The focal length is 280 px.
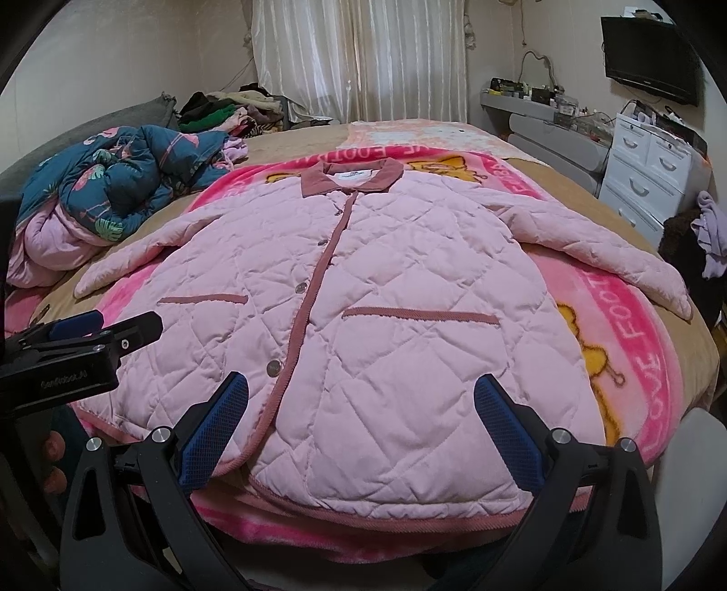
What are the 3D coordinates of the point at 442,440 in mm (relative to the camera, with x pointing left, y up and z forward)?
(-53, -92, 160)

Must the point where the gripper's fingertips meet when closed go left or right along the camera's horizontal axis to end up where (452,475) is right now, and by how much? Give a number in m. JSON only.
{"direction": "right", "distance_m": 0.056}

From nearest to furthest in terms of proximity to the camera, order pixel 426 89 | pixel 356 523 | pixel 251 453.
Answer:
pixel 356 523, pixel 251 453, pixel 426 89

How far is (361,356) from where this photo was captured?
0.710ft

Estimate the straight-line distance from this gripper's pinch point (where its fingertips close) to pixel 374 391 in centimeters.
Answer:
6.7

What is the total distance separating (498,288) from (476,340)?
0.08 m

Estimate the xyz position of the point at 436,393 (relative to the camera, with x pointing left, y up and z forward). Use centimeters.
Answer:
(-5.2, -6.6, 18.3)

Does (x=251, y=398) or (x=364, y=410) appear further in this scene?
(x=251, y=398)

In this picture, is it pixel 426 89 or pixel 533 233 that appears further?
pixel 426 89

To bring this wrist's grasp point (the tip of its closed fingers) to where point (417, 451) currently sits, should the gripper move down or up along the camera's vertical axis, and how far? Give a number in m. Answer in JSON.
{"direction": "down", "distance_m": 0.061}

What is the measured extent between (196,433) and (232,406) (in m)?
0.03

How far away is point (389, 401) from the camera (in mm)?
182

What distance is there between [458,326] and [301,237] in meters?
0.26

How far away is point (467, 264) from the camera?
0.990 feet

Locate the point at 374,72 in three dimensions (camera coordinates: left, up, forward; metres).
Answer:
(-0.124, 2.181, 2.046)

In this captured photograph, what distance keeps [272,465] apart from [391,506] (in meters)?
0.09

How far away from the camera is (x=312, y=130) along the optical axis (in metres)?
1.48

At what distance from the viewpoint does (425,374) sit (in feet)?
0.64

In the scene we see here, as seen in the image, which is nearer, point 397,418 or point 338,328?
point 397,418

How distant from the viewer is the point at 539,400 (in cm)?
16.7

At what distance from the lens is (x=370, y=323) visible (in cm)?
24.3

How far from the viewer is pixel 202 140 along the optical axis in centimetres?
81.5

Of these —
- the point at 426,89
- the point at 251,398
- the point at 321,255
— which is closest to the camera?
the point at 251,398

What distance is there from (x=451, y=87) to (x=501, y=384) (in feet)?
9.92

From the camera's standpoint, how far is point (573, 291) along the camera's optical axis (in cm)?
29.3

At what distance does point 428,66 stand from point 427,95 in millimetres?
339

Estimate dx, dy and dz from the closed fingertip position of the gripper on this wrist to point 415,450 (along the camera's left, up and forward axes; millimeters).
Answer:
(-34, -60, 28)
